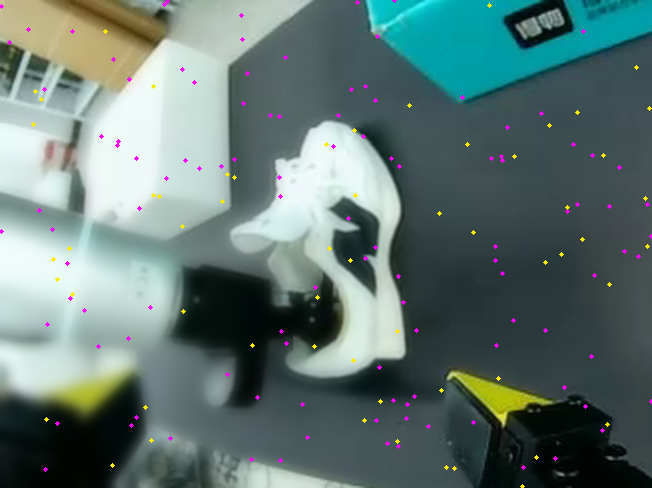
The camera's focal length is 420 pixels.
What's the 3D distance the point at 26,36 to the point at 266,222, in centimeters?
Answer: 385.4 cm
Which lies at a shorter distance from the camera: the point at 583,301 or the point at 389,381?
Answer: the point at 583,301
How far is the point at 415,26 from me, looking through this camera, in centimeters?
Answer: 30.2 cm
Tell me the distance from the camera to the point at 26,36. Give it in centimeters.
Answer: 267.5 cm
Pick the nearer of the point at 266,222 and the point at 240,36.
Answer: the point at 266,222
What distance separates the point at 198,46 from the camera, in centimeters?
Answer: 264.8 cm
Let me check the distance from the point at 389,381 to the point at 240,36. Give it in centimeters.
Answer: 237.8 cm
